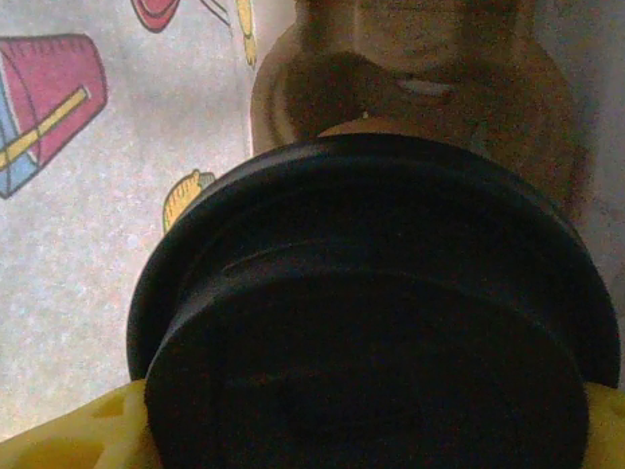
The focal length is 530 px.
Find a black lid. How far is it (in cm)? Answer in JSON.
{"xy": [372, 324], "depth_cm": 7.1}
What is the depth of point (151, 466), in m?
0.078
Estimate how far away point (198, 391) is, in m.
0.076
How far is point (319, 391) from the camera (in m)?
0.076
